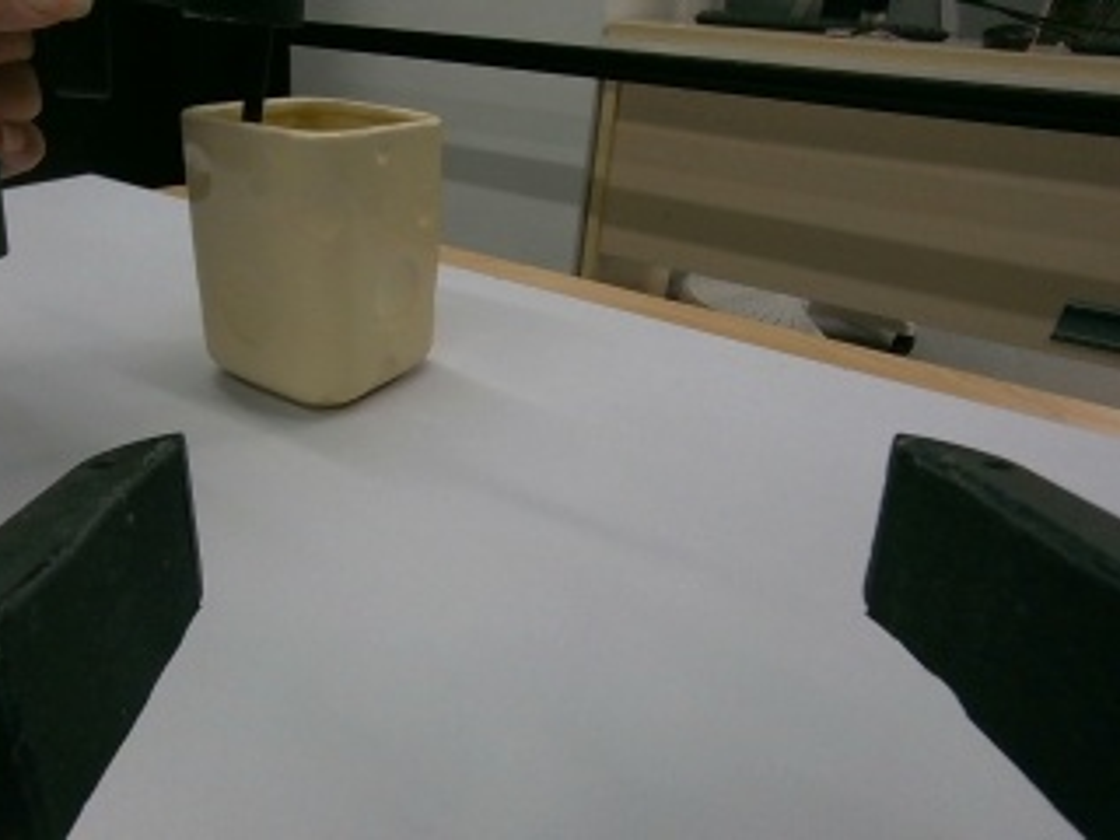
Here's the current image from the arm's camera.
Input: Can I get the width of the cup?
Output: 95 mm
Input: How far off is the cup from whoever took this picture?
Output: 262 mm
